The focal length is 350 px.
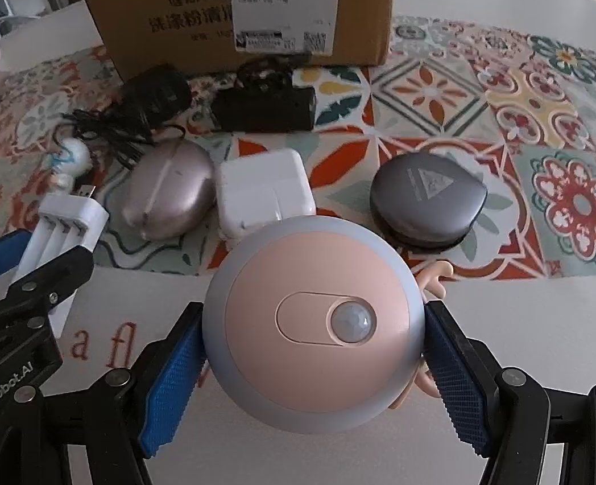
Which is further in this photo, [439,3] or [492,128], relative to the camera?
[439,3]

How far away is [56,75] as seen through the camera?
325 mm

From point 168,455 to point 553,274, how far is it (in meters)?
0.214

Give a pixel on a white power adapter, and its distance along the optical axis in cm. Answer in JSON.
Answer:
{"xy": [265, 184], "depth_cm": 16.2}

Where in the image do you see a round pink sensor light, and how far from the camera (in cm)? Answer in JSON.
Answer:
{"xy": [313, 323], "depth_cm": 9.4}

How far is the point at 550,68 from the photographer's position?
0.246 m

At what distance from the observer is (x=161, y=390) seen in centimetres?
7.8

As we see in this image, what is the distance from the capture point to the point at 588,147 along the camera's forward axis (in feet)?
0.635

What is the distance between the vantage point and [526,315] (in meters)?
0.146

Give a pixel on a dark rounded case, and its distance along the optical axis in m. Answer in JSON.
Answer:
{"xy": [427, 196], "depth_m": 0.153}

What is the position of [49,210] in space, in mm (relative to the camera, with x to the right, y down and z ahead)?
(-144, -15, 164)

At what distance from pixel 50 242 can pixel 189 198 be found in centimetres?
8.9

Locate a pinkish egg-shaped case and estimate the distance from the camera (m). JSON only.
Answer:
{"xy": [168, 193], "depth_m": 0.170}

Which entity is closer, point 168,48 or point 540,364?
point 540,364

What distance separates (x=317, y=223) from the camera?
109mm

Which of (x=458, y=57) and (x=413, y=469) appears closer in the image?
(x=413, y=469)

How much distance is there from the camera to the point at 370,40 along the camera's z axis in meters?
0.226

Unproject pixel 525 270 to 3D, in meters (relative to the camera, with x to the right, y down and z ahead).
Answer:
(0.119, 0.017, 0.157)

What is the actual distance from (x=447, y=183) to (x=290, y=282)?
101 mm

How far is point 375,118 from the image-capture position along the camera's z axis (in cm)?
22.0
